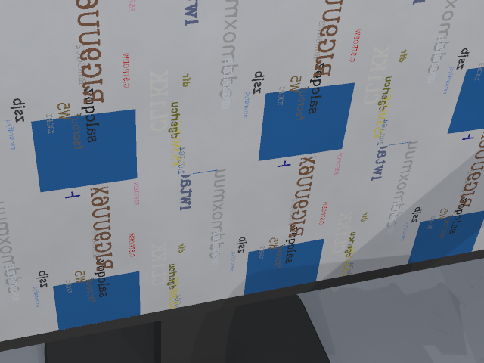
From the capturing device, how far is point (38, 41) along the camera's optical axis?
37.4 centimetres

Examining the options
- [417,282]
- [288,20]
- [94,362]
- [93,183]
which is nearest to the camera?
[288,20]

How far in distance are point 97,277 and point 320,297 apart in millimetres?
265

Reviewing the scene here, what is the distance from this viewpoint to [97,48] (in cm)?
38.6

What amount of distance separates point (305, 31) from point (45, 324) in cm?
25.1

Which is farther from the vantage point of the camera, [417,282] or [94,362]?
[417,282]

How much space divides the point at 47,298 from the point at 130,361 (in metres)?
0.15

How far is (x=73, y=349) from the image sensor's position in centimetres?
62.7

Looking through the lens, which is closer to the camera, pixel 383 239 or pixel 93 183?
pixel 93 183

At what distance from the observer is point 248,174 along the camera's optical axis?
0.47 meters

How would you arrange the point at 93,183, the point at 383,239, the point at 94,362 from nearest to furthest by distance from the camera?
1. the point at 93,183
2. the point at 383,239
3. the point at 94,362

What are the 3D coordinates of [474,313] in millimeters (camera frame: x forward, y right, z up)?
(698, 206, -117)

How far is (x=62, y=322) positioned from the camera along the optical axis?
0.51 metres

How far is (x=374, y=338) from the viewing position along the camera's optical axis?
0.67 metres

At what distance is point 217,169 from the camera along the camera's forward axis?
18.20 inches

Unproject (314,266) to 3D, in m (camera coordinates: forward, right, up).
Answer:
(0.550, 0.050, -0.059)

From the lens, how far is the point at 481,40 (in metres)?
0.46

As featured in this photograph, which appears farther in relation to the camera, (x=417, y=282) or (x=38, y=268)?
(x=417, y=282)

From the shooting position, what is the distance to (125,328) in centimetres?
64.6

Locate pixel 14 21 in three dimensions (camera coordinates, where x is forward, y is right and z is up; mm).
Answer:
(364, -105, 74)

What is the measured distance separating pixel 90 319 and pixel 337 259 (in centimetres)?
17.4

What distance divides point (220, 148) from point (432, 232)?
0.641 feet

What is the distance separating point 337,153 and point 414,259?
14.0 cm
